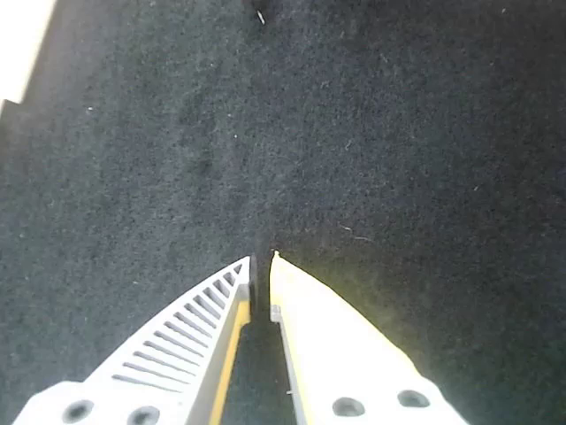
**Question:** From where this photo was taken, how far away is the spot at x=476, y=396 in mm?
**Answer:** roughly 129mm

**Question:** what depth is the spot at x=497, y=243 at
Report lengths in mm.
**Answer:** roughly 133mm

**Question:** Estimate the camera's range to the spot at x=316, y=161. Report lengths in mm.
**Answer:** roughly 139mm

**Question:** How far does the camera sit from the spot at x=509, y=346 in mm?
**Answer:** roughly 130mm

**Question:** how far apart the spot at x=79, y=251 and the spot at x=476, y=396
Report lengths in mm.
**Answer:** roughly 140mm

**Question:** Next, the distance between the spot at x=316, y=161 and the spot at x=509, y=346. Report lengths in mm.
**Answer:** roughly 87mm

**Question:** For this image, determine the depth of the spot at x=79, y=251. Report lengths in mm.
**Answer:** roughly 140mm

